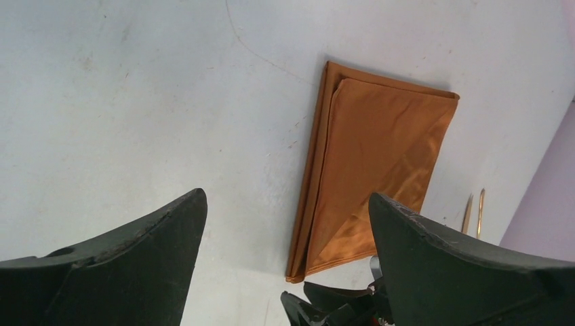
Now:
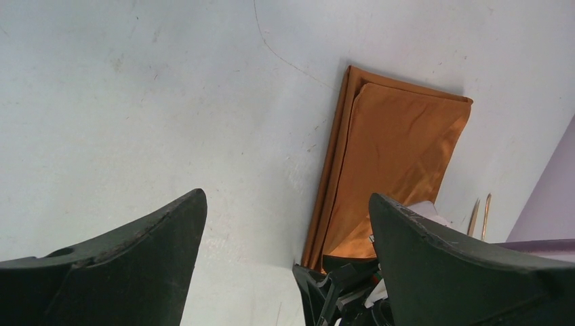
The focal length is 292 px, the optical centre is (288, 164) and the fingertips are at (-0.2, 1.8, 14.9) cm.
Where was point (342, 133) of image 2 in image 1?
[322, 129]
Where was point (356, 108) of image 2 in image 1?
[335, 104]
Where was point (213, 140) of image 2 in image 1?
[190, 137]
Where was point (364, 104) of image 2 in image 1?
[344, 100]
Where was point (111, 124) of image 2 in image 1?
[83, 123]
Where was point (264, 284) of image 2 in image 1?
[250, 282]
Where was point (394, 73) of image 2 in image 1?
[375, 69]
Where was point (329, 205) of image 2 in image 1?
[312, 202]
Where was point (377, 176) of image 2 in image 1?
[362, 173]
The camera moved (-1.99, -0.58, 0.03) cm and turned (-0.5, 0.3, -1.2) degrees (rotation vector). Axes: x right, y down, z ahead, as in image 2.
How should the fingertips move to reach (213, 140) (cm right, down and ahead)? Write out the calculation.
Match in image 1: (190, 137)
Lens distortion: small
Corrected for the turn = (190, 137) rotated by (0.5, -0.3, 1.2) degrees = (189, 132)
Parallax in x = 189 - 213 = -24 px
Pixels from centre = 189 - 288 = -99 px
Depth = (focal length × move right - pixels from centre × move ahead) / parallax = (292 × (-1.99) - (-99) × 0.03) / (-24) = (-581.08 - (-2.97)) / (-24) = -578.11 / (-24) = 24.1 cm
Right of the camera = (x - centre x) × depth / focal length = (213 - 288) × 24.1 / 292 = -6.2 cm
Down from the camera = (y - centre y) × depth / focal length = (140 - 164) × 24.1 / 292 = -2.0 cm
Offset = (right, down, depth) - fingertips = (-6.2, -2.0, 24.1) - (-0.2, 1.8, 14.9) = (-6.0, -3.8, 9.2) cm
Is that point where the fingertips would close? no
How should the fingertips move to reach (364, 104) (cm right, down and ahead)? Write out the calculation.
Match in image 1: (344, 100)
Lens distortion: small
Corrected for the turn = (344, 100) rotated by (0.5, -0.3, 1.2) degrees = (344, 99)
Parallax in x = 344 - 364 = -20 px
Pixels from centre = 344 - 288 = 56 px
Depth = (focal length × move right - pixels from centre × move ahead) / parallax = (292 × (-1.99) - 56 × 0.03) / (-20) = (-581.08 - 1.68) / (-20) = -582.76 / (-20) = 29.1 cm
Right of the camera = (x - centre x) × depth / focal length = (364 - 288) × 29.1 / 292 = 7.6 cm
Down from the camera = (y - centre y) × depth / focal length = (104 - 164) × 29.1 / 292 = -6.0 cm
Offset = (right, down, depth) - fingertips = (7.6, -6.0, 29.1) - (-0.2, 1.8, 14.9) = (7.8, -7.8, 14.2) cm
Is that point where the fingertips would close? no
